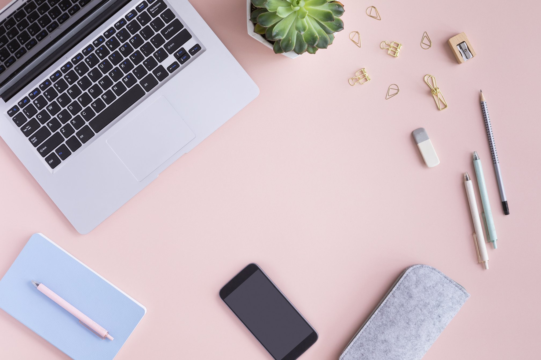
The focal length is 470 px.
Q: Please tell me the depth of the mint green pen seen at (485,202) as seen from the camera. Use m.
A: Close to 0.665 m.
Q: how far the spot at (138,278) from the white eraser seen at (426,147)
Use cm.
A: 45.1 cm
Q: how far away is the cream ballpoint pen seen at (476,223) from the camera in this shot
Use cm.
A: Depth: 66.7 cm.
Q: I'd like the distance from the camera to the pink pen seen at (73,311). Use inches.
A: It's about 25.8 in away.
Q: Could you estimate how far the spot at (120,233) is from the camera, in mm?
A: Around 666 mm.
